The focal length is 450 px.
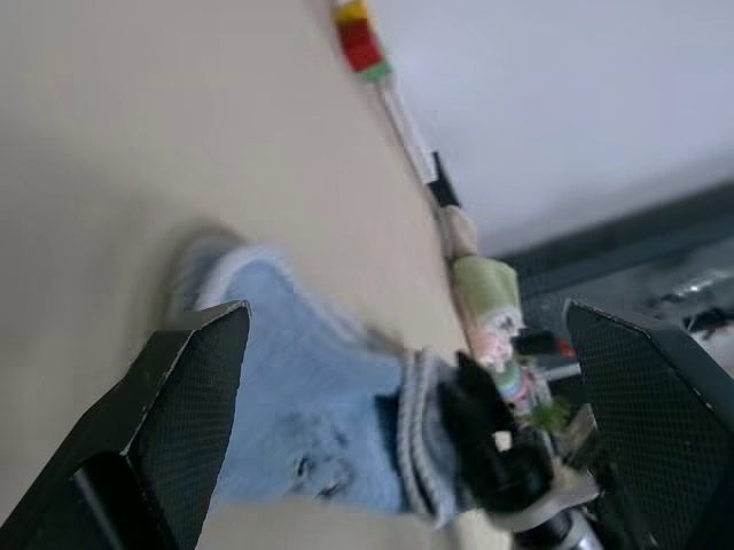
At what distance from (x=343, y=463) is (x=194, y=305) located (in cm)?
10.0

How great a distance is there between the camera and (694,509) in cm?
6.4

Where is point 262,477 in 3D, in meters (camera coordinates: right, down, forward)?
(-0.036, 0.068, 0.153)

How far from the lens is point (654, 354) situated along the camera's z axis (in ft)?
0.234

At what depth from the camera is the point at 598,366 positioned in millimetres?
89

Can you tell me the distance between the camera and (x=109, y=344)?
0.117 m

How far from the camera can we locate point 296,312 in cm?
20.2

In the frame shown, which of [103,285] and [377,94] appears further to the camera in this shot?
[377,94]

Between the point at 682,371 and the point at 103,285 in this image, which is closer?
the point at 682,371

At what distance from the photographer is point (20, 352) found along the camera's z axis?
96mm

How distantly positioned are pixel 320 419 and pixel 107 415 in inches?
5.55

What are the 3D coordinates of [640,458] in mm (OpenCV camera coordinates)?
(46, 30, 75)

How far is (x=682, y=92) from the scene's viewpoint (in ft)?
2.802

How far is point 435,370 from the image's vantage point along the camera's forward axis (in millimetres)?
305

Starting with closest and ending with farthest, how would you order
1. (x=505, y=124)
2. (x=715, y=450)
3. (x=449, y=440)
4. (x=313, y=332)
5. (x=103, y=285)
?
(x=715, y=450), (x=103, y=285), (x=313, y=332), (x=449, y=440), (x=505, y=124)

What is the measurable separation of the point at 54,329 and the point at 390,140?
611 mm

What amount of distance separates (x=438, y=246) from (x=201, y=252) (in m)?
0.635

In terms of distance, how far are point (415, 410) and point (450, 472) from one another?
4.9 centimetres

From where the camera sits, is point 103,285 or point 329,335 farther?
point 329,335

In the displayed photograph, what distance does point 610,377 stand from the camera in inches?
3.31

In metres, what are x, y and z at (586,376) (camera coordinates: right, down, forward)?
(0.047, 0.021, 0.095)

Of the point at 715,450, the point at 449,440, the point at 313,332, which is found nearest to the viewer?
the point at 715,450

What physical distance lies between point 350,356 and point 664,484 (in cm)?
18.4
